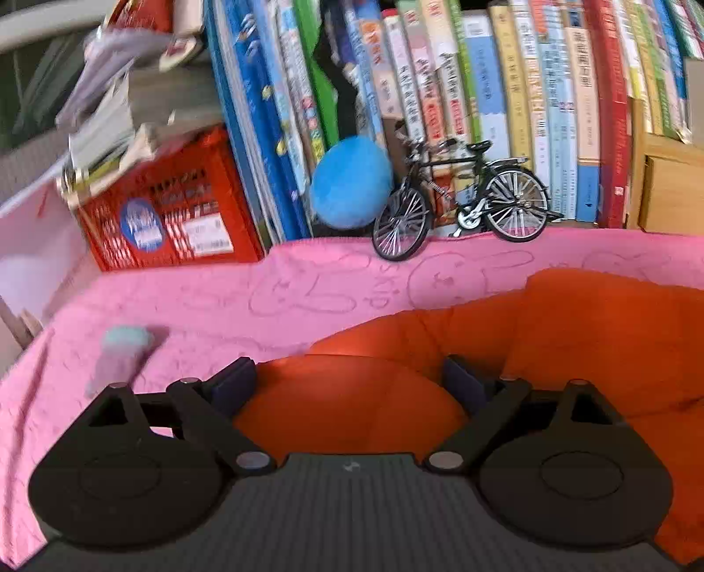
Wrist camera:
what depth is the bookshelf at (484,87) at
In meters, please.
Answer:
The estimated depth of the bookshelf at (484,87) from the camera is 0.236 meters.
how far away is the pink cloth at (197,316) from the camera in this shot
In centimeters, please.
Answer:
The distance between the lens and the pink cloth at (197,316) is 26.0 centimeters.
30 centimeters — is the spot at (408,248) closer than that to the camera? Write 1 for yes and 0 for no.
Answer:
1
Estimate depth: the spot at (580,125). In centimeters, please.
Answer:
Measured from the camera, the spot at (580,125) is 20.8 centimeters away.
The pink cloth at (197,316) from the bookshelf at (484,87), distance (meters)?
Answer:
Taking depth into account, the pink cloth at (197,316) and the bookshelf at (484,87) are 0.323 meters apart.
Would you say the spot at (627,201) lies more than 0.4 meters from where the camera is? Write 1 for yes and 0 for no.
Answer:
0
